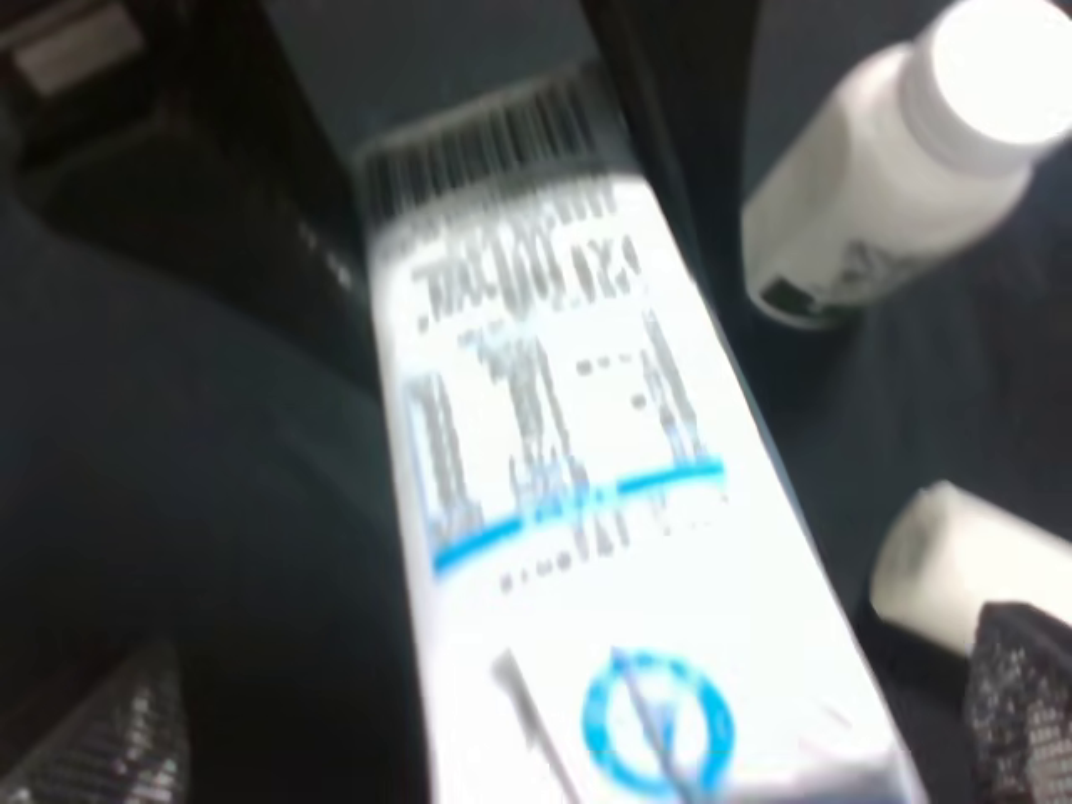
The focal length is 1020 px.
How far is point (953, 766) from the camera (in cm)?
29.2
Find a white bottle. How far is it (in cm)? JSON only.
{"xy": [922, 149], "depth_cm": 21.0}
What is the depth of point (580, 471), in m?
0.10
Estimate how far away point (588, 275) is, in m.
0.11
